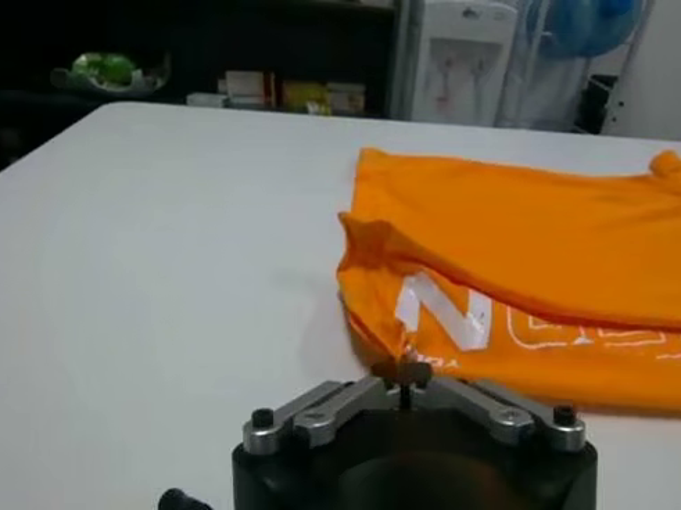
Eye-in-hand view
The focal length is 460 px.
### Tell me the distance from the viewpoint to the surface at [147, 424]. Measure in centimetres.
20.6 centimeters.

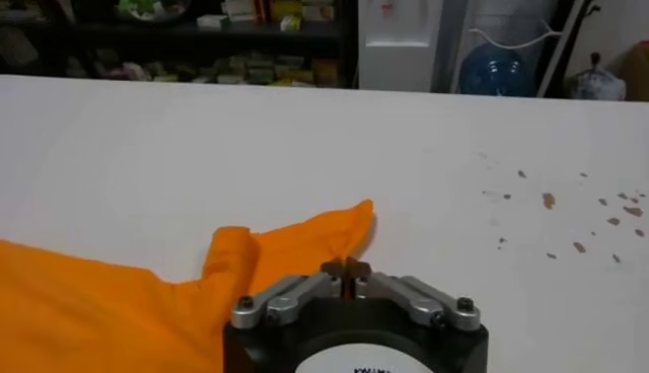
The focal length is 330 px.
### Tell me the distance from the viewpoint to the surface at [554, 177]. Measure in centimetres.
26.8 centimeters.

